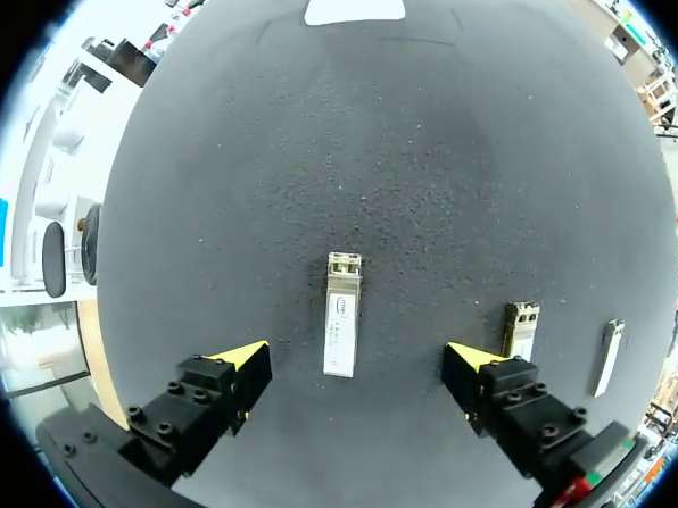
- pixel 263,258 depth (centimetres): 11.5
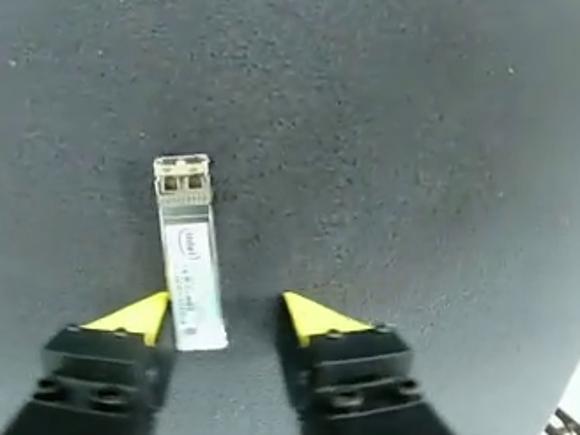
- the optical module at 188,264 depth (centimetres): 9.2
